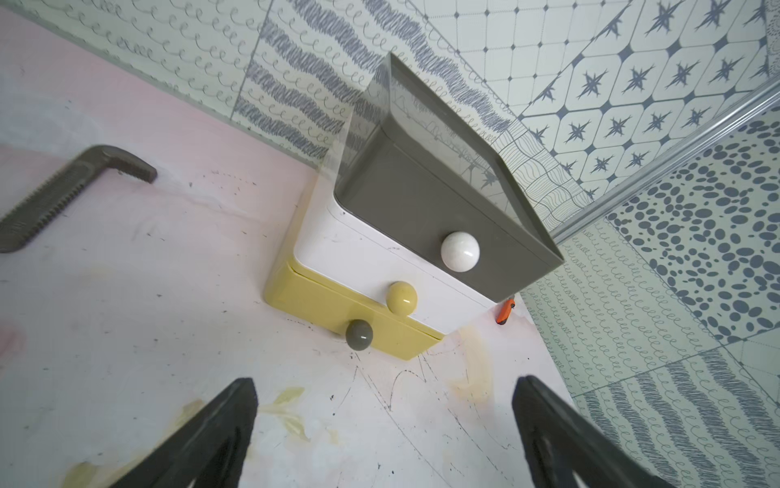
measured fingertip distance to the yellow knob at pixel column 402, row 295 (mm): 144
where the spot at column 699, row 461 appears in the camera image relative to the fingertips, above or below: below
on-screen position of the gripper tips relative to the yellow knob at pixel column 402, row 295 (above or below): below
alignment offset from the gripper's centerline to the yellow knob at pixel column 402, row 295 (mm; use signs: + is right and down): (15, 62)
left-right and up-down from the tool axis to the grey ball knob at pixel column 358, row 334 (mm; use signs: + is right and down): (-26, 116)
